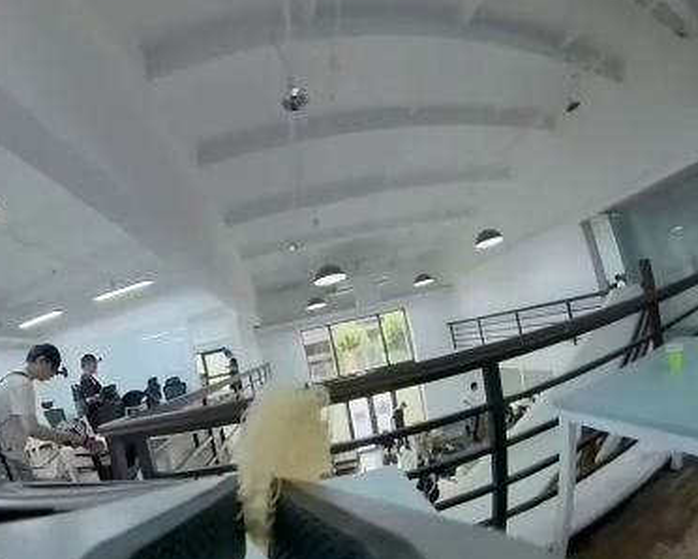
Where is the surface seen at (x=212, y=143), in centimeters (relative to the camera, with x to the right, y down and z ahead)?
(-147.3, -166.5, 301.0)

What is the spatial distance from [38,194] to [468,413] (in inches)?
162.98

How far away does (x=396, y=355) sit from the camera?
6.525m

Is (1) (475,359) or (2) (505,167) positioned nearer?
(1) (475,359)

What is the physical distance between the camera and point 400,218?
20.348 feet

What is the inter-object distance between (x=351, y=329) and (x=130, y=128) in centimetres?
561.9

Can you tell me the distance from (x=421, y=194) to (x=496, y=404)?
4.999 metres

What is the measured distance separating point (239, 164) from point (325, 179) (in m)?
1.423

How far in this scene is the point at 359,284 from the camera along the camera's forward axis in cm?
662.9

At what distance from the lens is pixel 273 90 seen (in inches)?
105.28

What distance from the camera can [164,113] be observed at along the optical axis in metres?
2.247

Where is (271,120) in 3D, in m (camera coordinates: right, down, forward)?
(-0.782, -1.839, 3.070)

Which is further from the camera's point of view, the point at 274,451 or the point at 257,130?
the point at 257,130

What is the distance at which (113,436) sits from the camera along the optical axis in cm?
69.7

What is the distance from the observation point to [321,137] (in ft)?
11.293

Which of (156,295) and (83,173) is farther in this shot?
(156,295)

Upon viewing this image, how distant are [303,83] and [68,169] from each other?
247.0cm

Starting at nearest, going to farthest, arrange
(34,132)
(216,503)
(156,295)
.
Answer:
(216,503) < (34,132) < (156,295)

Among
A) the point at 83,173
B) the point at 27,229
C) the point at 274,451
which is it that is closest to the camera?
the point at 274,451

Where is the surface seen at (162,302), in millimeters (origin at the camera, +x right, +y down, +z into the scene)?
(-3451, 324, 4542)

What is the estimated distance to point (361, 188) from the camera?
4.852 m

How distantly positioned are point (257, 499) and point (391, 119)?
414.3cm

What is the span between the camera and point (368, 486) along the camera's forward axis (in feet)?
2.032
